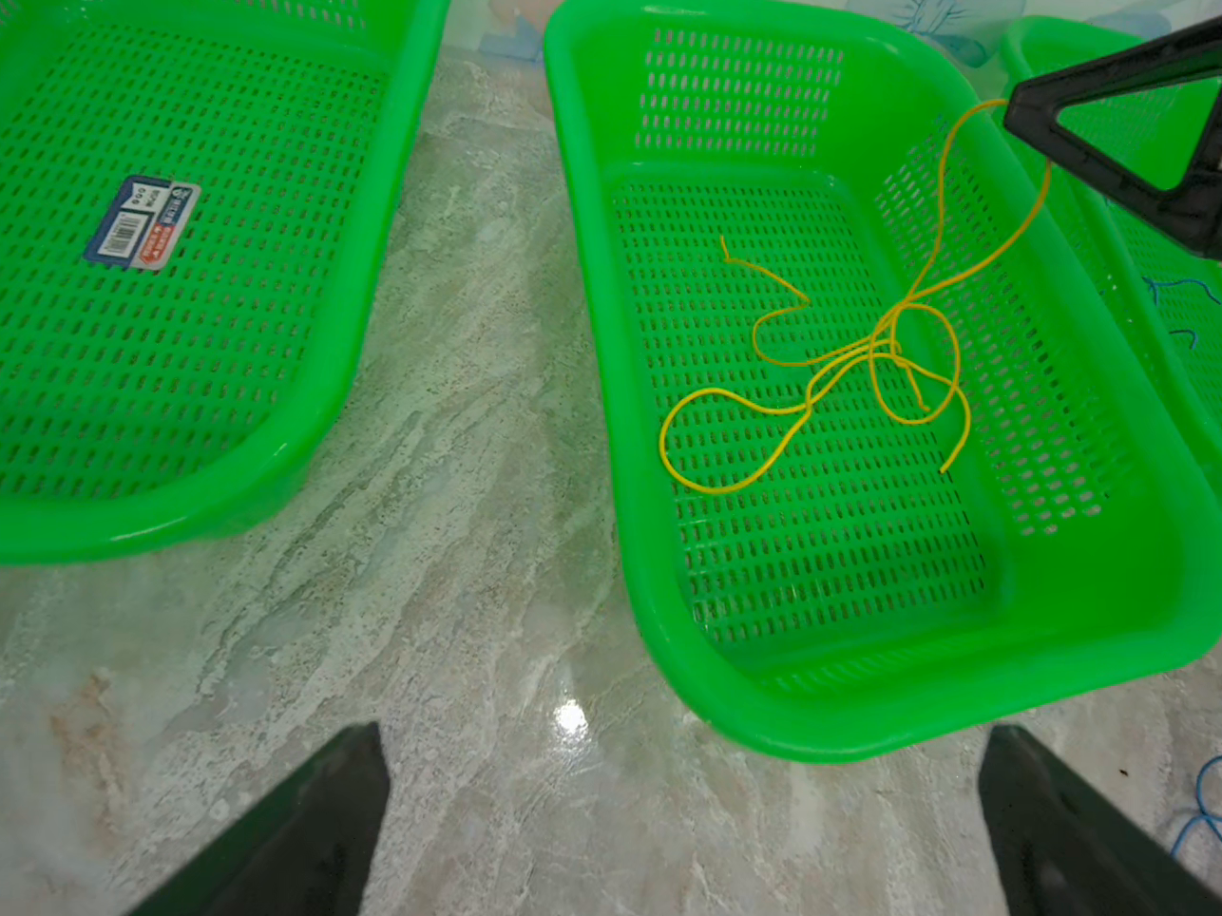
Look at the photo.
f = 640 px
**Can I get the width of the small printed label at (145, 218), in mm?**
Best guess: 37 millimetres.

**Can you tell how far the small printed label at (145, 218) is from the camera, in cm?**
That's 32.1 centimetres.

